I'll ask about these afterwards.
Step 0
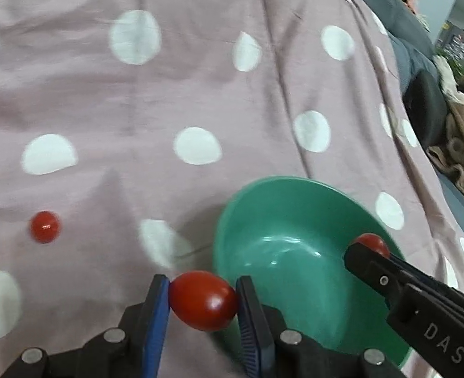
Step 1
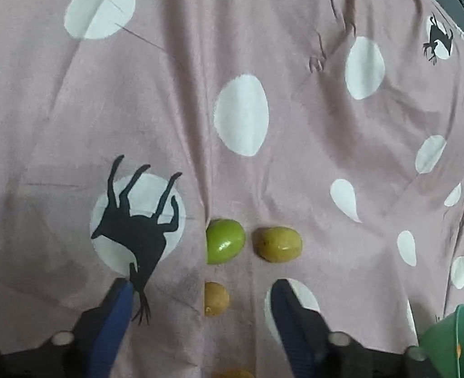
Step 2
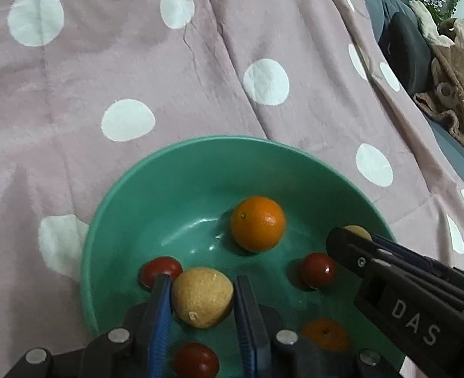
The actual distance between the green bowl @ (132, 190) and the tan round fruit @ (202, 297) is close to 0.091 m.
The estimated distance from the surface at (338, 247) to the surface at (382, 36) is 0.942 m.
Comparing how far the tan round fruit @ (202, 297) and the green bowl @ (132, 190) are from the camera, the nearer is the tan round fruit.
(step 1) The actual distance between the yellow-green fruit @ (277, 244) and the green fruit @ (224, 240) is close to 0.054 m.
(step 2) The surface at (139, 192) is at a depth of 0.173 m.
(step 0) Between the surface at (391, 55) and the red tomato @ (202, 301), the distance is 0.772 m.
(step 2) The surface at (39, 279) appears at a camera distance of 0.153 m.
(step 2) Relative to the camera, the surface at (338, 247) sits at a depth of 0.143 m.
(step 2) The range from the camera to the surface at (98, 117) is 0.306 m.
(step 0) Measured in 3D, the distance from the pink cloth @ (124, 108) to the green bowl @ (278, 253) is 0.258 m.
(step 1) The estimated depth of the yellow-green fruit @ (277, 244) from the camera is 0.243 m.
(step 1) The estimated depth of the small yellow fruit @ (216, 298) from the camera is 0.186 m.
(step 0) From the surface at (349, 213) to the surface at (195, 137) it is 0.235 m.
